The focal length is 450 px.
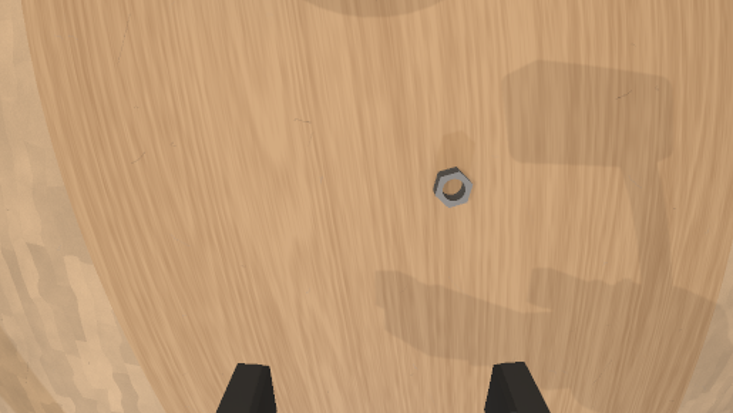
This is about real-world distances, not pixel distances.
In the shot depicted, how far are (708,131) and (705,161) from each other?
0.01 metres

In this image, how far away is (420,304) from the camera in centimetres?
19.3

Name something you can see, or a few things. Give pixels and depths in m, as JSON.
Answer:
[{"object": "nut", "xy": [456, 197], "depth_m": 0.170}]

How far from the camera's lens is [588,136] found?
164 mm

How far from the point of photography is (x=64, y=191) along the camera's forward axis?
0.569 feet

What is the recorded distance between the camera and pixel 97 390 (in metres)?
0.22

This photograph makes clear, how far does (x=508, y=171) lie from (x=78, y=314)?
220mm

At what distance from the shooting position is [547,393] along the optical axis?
0.22 m

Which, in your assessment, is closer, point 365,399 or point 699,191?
point 699,191

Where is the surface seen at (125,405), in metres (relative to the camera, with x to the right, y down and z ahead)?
(-0.144, 0.117, 0.224)

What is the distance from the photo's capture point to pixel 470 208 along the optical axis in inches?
6.93

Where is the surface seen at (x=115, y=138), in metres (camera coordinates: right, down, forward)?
(-0.102, -0.028, 0.163)

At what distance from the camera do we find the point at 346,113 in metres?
0.16

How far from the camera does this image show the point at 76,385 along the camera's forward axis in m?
0.22

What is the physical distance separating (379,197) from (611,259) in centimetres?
11.2

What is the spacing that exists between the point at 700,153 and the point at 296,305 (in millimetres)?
198

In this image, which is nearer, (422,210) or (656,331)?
(422,210)
